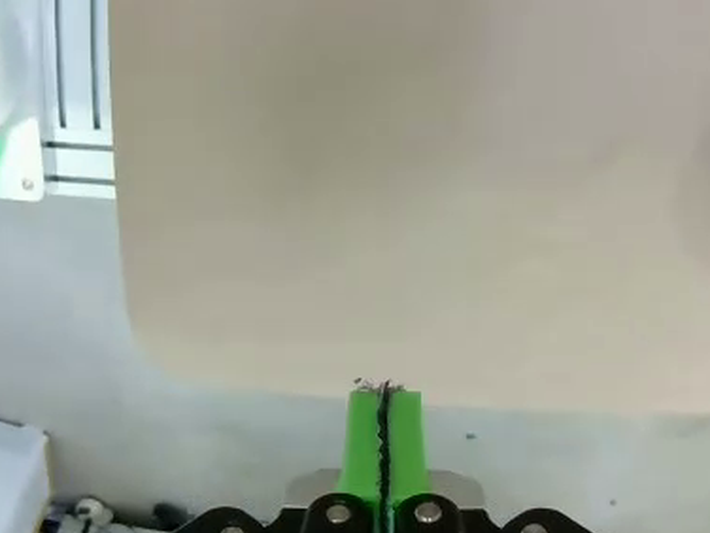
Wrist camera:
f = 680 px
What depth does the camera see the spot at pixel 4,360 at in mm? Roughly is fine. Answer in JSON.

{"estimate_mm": 1572}

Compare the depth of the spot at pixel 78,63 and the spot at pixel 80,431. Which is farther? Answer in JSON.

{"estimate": "spot at pixel 80,431"}

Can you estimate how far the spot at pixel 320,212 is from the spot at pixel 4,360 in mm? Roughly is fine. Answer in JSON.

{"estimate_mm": 1493}

